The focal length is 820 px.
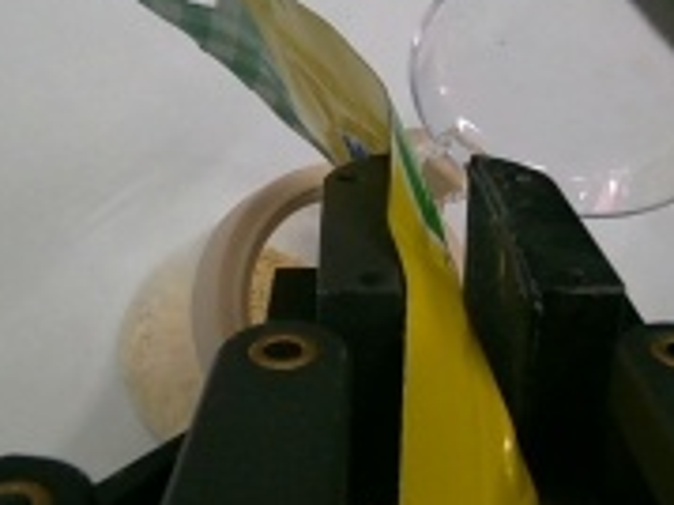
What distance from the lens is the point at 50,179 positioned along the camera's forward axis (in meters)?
0.275

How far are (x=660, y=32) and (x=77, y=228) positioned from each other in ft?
0.625

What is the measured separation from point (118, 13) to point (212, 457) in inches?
10.48

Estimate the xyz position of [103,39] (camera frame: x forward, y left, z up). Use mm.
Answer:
(293, 84, 77)

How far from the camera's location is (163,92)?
30.0 centimetres

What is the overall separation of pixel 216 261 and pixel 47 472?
0.137 m

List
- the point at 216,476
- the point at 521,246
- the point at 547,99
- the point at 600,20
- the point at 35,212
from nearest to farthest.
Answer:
the point at 216,476, the point at 521,246, the point at 600,20, the point at 547,99, the point at 35,212

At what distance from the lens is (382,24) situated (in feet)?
1.168

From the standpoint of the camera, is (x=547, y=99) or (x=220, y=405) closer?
(x=220, y=405)

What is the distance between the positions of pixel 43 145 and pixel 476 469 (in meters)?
0.234

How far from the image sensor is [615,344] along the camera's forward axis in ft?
0.262

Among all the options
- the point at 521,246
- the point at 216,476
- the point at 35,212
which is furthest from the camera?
the point at 35,212

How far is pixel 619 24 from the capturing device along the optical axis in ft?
0.604

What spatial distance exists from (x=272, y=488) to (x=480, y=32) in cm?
15.5

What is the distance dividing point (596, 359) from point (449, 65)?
132 mm

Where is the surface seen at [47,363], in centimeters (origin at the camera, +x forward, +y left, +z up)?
(26.2, 9.2, -3.5)

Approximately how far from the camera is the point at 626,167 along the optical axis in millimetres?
207

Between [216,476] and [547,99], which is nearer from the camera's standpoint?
[216,476]

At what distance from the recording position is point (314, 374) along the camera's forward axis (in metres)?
0.074

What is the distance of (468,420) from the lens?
0.272 feet

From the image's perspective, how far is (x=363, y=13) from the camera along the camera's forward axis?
352 millimetres

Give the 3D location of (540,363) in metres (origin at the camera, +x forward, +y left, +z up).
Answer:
(0.082, -0.020, -0.011)
